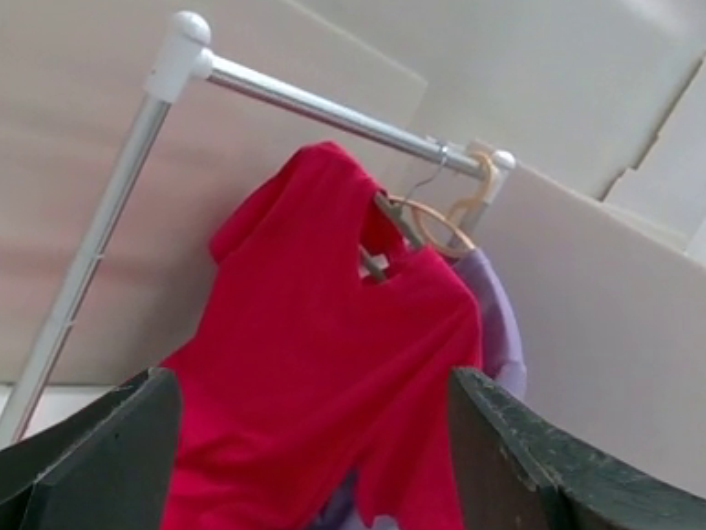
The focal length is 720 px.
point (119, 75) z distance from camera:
770 millimeters
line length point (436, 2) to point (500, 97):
265 millimeters
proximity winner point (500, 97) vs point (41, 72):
Point (41, 72)
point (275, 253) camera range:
879 millimeters
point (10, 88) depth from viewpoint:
704 millimeters
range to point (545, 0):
1185 millimeters
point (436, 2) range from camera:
1030 millimeters
